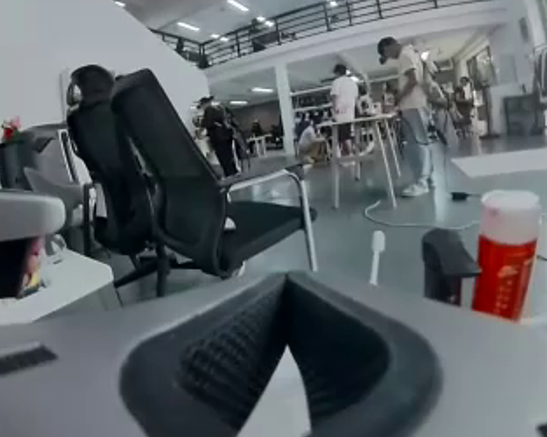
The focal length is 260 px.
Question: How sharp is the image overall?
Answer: Somewhat soft and blurry

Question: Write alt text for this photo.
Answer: Wide-angle view of a busy indoor workspace with office chairs, tables and people in the background.

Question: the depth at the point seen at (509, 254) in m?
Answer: Approx. 0.20 m.

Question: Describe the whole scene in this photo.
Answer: A large indoor workspace is seen in wide angle, with black mesh-backed office chairs on the left and a red container with a whitish top on the right. Several people stand or crouch around tables in the background. An upper level with a railing runs above them.

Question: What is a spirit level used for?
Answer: It is used to check whether a surface is perfectly horizontal or vertical.

